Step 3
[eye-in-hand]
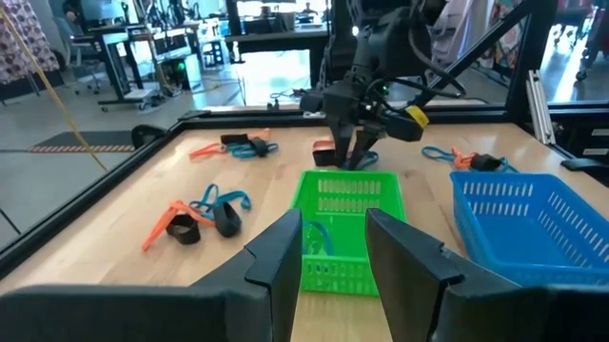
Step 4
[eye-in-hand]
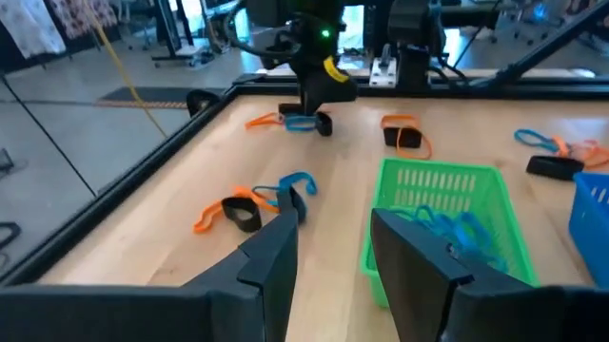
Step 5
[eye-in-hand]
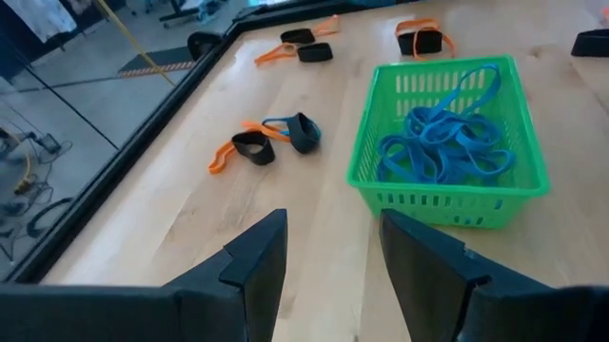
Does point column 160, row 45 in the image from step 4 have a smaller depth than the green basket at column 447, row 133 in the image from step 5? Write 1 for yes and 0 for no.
0
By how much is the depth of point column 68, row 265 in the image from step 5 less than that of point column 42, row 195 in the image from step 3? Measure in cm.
184.1 cm
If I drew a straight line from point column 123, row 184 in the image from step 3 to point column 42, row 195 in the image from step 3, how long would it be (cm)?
approximately 225.8 cm
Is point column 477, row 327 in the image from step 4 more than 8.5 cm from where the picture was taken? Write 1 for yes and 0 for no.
0
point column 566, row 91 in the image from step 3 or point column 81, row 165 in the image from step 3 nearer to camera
point column 81, row 165 in the image from step 3
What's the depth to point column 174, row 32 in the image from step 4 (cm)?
approximately 407.9 cm
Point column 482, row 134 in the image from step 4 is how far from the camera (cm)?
approximately 46.2 cm
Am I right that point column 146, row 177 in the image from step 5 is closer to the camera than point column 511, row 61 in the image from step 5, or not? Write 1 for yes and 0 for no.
0
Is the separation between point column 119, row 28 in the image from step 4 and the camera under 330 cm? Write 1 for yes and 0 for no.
0
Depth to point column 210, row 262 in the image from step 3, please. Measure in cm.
approximately 33.3 cm
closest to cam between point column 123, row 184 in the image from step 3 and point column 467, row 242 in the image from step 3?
point column 467, row 242 in the image from step 3
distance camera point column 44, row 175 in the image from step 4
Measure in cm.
approximately 202.2 cm
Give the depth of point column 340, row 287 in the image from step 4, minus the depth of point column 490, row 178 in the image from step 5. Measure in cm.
5.5 cm
